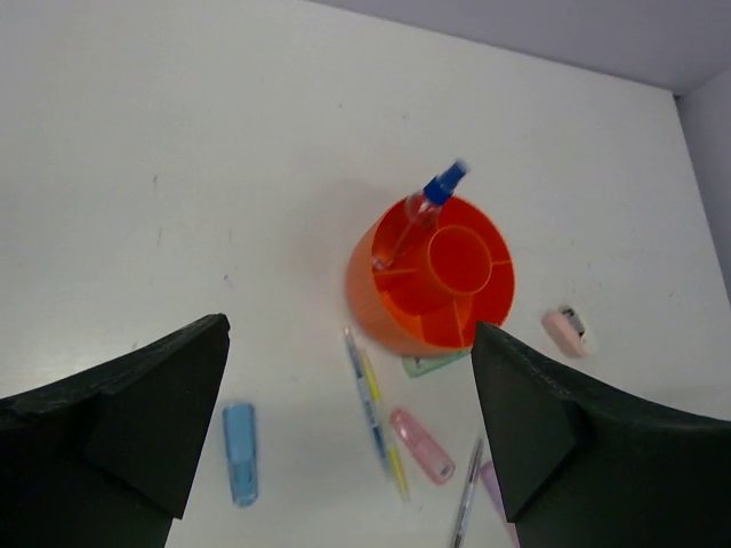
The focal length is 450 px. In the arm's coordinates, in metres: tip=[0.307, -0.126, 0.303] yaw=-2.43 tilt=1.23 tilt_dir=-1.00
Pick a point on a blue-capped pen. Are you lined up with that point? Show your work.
Blue-capped pen: pixel (417, 210)
Going straight down, the gripper lands at: (246, 389)
Offset right in the picture ≈ 0.122 m
Offset up in the picture ≈ 0.152 m
Picture right, in the arm's axes = (cos(yaw), sin(yaw)) = (cos(-2.43), sin(-2.43)) = (-0.757, -0.653)
Picture up, in the arm's axes = (-sin(yaw), cos(yaw)) = (0.653, -0.757)
Move = offset right · picture right + offset up · picture up = 0.122 · (-0.757, -0.653) + 0.152 · (0.653, -0.757) = (0.007, -0.195) m
Goal = tip + move = (0.307, -0.126) + (0.007, -0.195) = (0.314, -0.321) m
Distance to move = √(0.007² + (-0.195)²) = 0.195 m
Lined up (within 0.02 m)? 0.195 ≥ 0.02, so no
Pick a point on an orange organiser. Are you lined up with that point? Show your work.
Orange organiser: pixel (433, 275)
Going straight down, the gripper lands at: (246, 389)
Offset right in the picture ≈ 0.130 m
Offset up in the picture ≈ 0.089 m
Picture right, in the arm's axes = (cos(yaw), sin(yaw)) = (cos(-2.43), sin(-2.43)) = (-0.757, -0.653)
Picture up, in the arm's axes = (-sin(yaw), cos(yaw)) = (0.653, -0.757)
Move = offset right · picture right + offset up · picture up = 0.130 · (-0.757, -0.653) + 0.089 · (0.653, -0.757) = (-0.040, -0.152) m
Goal = tip + move = (0.307, -0.126) + (-0.040, -0.152) = (0.267, -0.278) m
Distance to move = √((-0.040)² + (-0.152)²) = 0.157 m
Lined up (within 0.02 m)? 0.157 ≥ 0.02, so no
